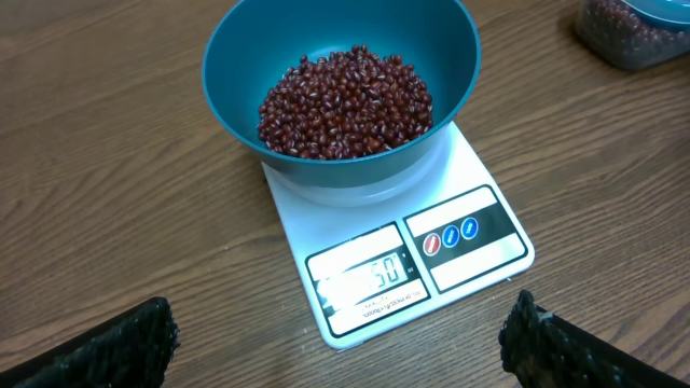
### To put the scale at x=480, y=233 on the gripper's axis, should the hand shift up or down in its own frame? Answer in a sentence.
In the tool frame, the vertical direction toward the scale at x=480, y=233 is down.

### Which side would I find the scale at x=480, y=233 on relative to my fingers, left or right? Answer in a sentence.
The answer is right.

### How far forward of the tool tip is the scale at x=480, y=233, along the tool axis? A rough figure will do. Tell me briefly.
13cm forward.

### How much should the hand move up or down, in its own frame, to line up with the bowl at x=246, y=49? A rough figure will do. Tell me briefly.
A correction of 6cm up.

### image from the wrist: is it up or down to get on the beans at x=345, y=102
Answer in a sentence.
Shift up, then it points at the beans at x=345, y=102.

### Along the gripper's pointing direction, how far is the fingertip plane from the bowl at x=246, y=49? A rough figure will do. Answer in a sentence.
The bowl at x=246, y=49 is 20cm ahead.

